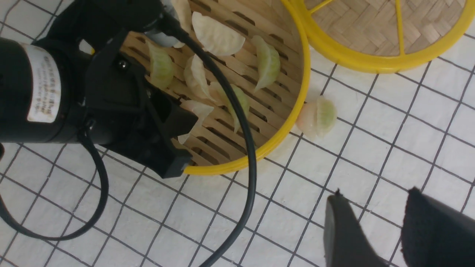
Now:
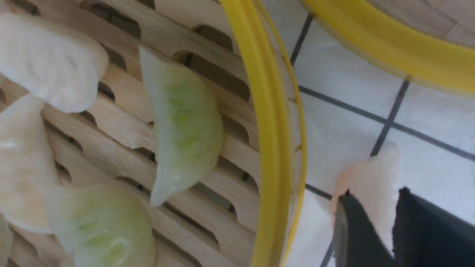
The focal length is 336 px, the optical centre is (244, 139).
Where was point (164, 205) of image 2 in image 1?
[250, 97]
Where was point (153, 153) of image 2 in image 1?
[250, 77]
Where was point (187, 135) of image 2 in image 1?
[271, 64]
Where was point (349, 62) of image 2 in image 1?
[318, 55]
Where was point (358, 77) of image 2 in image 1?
[321, 61]
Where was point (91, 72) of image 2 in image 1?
[236, 42]
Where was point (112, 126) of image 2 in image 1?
[233, 66]
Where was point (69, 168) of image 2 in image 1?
[210, 81]
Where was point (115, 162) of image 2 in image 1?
[232, 79]
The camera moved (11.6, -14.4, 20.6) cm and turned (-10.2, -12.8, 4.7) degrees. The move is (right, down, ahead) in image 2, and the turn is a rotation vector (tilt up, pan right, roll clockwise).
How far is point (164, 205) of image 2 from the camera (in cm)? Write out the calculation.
In image 1: (250, 97)
Lens distortion: small
Without the rotation = (250, 97) rotated by (10.2, 12.8, -4.7) degrees = (322, 28)
Disparity in y = 28 - 205 = -177 px
Pixels from centre = 28 - 139 = -111 px
Depth = (focal length * move down - pixels from centre * move ahead) / disparity = (336 * (-14.4) - (-111) * 20.6) / (-177) = (-4838.4 - (-2286.6)) / (-177) = -2551.8 / (-177) = 14.4 cm
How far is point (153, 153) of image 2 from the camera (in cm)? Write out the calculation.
In image 1: (250, 77)
Lens distortion: small
Without the rotation = (250, 77) rotated by (10.2, 12.8, -4.7) degrees = (321, 6)
Disparity in x = 321 - 153 = 168 px
Pixels from centre = 321 - 244 = 77 px
Depth = (focal length * move right - pixels from centre * move ahead) / disparity = (336 * 11.6 - 77 * 20.6) / 168 = (3897.6 - 1586.2) / 168 = 2311.4 / 168 = 13.8 cm
